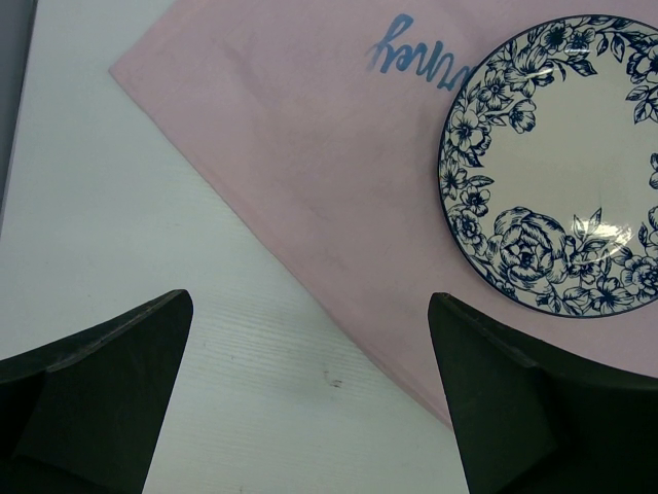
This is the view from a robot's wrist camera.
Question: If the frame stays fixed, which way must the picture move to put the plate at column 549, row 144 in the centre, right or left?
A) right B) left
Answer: B)

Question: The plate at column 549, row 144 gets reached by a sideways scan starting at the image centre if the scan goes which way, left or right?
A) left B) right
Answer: B)

